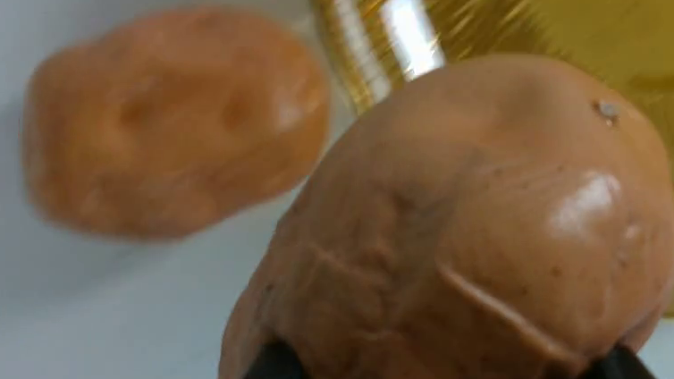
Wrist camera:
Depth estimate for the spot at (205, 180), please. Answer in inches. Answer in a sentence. In this image, the depth of the spot at (205, 180) is roughly 8.8 in.
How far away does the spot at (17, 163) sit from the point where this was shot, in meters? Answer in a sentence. The camera is separated from the spot at (17, 163) by 0.279 m.
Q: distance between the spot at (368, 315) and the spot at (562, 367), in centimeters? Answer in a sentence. distance from the spot at (368, 315) to the spot at (562, 367) is roughly 2.4 cm
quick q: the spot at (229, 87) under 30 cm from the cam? Yes.
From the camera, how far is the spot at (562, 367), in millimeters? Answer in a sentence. Measured from the camera, the spot at (562, 367) is 96 mm away.
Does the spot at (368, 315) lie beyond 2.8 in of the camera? Yes.
